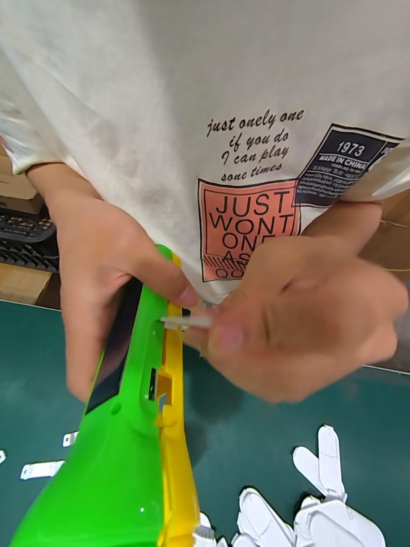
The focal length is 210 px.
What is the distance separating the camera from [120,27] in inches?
4.66

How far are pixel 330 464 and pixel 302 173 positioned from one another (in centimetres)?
27.0

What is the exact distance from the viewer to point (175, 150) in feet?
0.531

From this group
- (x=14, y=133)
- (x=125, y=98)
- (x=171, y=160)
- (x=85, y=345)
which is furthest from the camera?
(x=14, y=133)

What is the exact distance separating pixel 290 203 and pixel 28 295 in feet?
1.976

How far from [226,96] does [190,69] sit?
2.5cm

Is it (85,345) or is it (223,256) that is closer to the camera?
(85,345)

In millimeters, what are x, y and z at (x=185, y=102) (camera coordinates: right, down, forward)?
(-13, -113, 140)

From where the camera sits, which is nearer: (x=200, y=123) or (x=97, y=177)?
(x=200, y=123)

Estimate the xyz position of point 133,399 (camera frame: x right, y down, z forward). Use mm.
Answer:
(-27, 48, 80)

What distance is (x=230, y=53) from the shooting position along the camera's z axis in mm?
121

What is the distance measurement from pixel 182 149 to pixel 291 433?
0.283 m

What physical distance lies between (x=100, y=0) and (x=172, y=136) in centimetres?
6.9

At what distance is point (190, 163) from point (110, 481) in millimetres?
184

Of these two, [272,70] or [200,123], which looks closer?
[272,70]

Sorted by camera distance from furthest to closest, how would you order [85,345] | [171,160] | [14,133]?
[14,133] → [171,160] → [85,345]

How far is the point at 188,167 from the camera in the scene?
17.1 centimetres

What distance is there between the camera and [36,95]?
0.480 feet

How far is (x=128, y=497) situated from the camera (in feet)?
0.211

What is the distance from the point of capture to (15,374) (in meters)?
0.230

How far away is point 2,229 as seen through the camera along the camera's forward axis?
60.1cm

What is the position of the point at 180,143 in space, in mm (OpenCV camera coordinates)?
(-18, -97, 158)

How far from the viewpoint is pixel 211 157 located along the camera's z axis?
160 mm
